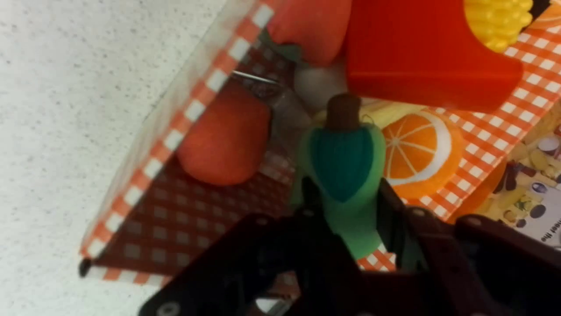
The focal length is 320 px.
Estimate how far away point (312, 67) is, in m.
0.17
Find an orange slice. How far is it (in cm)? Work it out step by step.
Pixel: (423, 136)
Opposite edges: (422, 111), (425, 195)
Span in the image = sqrt((425 - 422)^2 + (195 - 111)^2) = 84 px
True span: about 4.8 cm
Depth = focal length * true span / span in the image = 320 * 4.8 / 84 = 18.3 cm
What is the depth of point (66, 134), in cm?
17.3
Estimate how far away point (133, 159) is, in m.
0.12
